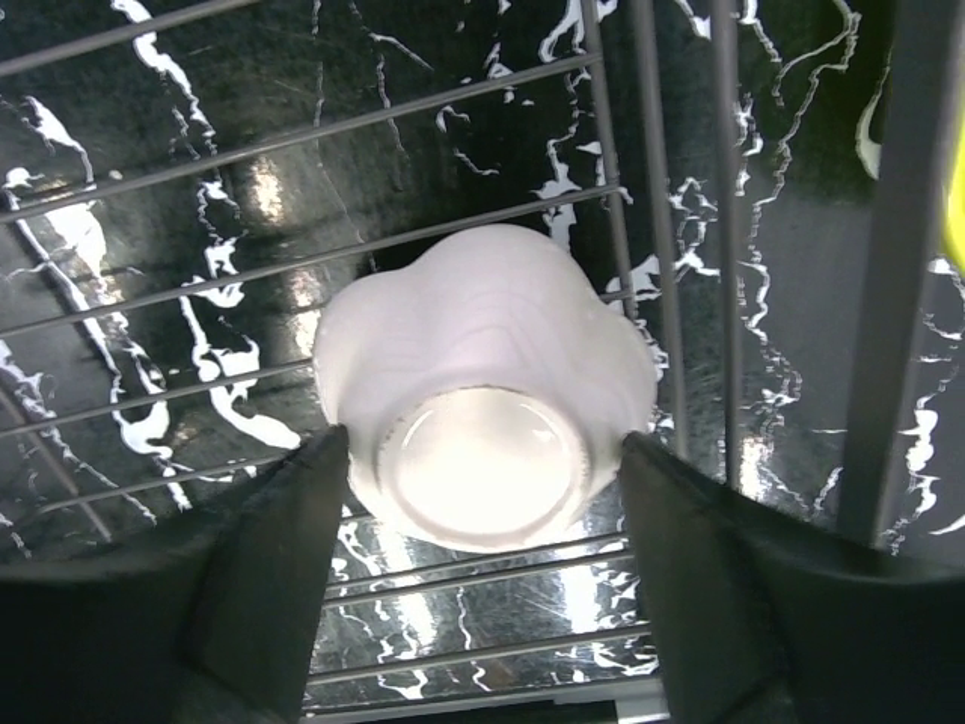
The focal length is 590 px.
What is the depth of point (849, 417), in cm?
21.3
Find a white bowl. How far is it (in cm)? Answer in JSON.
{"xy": [487, 388], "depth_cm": 12.6}
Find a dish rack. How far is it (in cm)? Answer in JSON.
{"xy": [906, 225], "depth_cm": 17.7}
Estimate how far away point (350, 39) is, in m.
0.15
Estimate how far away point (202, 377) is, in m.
0.20
